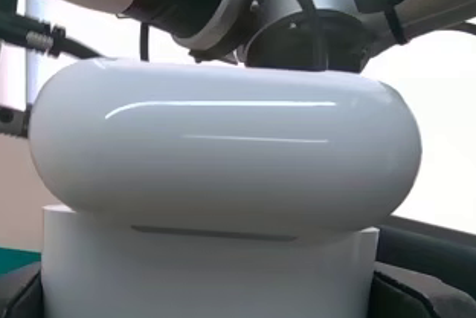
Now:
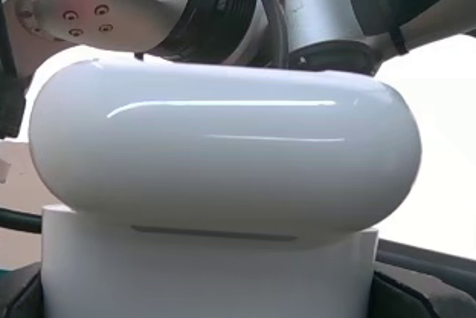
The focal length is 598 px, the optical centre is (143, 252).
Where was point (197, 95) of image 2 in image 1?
moved
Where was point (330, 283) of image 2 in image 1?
moved
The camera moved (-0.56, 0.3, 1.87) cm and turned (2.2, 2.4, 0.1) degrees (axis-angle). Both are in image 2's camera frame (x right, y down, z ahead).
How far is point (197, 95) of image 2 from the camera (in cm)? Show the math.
Match in image 1: it moved, so can't triangulate
Depth: about 7.3 cm
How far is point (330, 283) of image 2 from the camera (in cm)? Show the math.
Match in image 1: it moved, so can't triangulate
Depth: about 8.5 cm
